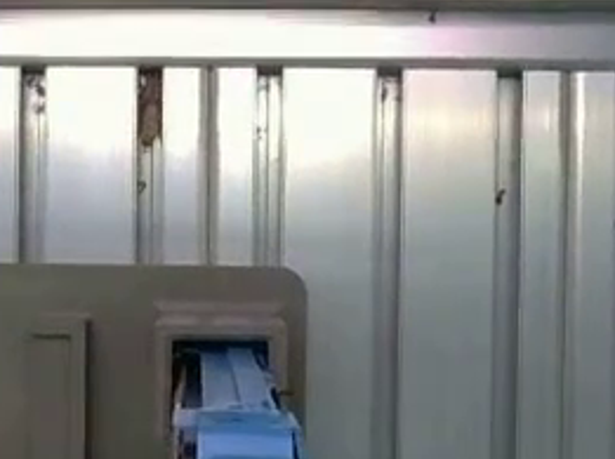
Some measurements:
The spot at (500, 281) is 0 millimeters above the table.
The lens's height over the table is 315 millimeters.
